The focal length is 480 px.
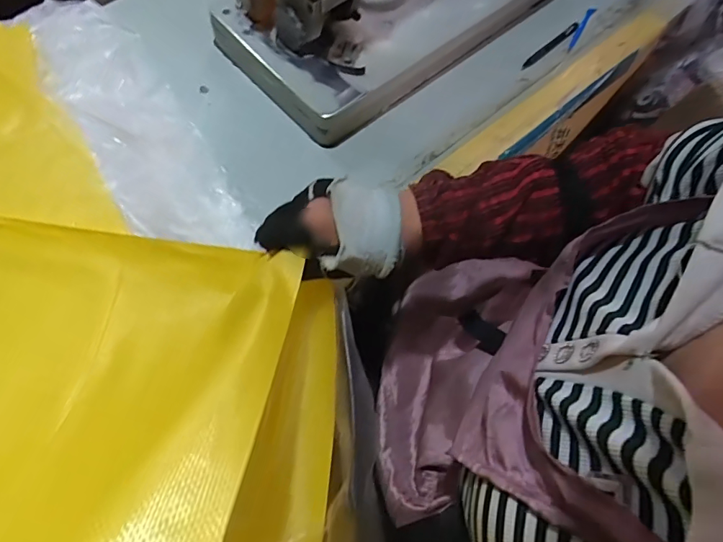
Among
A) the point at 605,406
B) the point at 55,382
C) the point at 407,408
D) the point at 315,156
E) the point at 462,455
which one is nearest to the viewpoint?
the point at 605,406

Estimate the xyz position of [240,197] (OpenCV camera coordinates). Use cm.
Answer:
(-13.8, -8.4, 54.4)

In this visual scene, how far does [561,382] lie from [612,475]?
6.3 centimetres

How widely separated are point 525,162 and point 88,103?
0.505 m

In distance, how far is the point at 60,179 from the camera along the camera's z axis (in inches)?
20.16

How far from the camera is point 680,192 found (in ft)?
1.065

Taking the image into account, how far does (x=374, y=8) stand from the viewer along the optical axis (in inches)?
24.04

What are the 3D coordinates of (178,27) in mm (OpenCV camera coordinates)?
(-255, -339, 662)

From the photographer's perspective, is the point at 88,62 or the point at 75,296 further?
the point at 88,62

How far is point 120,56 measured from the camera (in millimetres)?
604

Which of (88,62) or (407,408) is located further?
(88,62)

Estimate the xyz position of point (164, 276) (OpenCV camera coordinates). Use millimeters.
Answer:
(-186, 5, 449)

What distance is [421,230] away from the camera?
375mm

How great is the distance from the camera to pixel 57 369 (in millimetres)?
406

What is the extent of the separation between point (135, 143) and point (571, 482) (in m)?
0.548

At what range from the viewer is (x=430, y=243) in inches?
14.94

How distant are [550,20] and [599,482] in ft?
2.406

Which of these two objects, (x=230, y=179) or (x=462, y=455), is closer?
(x=462, y=455)

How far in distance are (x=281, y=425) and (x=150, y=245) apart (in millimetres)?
211

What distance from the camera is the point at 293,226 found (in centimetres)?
36.4

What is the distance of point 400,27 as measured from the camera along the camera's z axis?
0.611 metres

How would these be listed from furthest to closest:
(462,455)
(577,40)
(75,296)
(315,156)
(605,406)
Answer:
(577,40), (315,156), (75,296), (462,455), (605,406)

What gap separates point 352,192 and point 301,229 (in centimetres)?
5.5
